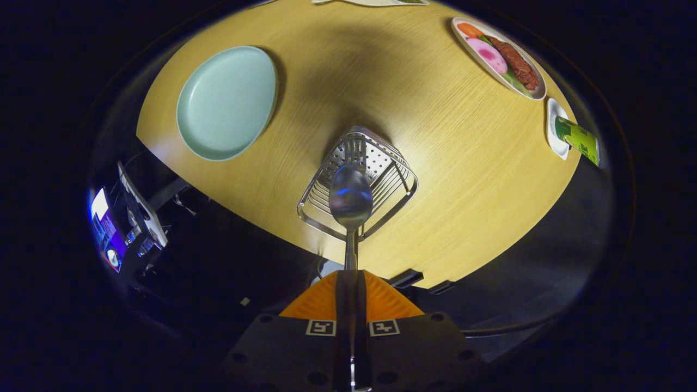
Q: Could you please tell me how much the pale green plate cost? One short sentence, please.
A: I can't tell the plate's price from the photo.
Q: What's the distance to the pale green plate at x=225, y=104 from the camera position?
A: 17.7cm or so.
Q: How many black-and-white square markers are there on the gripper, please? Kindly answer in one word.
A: Two
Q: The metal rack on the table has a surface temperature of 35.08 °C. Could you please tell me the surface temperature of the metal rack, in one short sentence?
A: The metal rack's surface temperature is 35.08 °C.
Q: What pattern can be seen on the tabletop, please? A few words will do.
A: Light wood grain
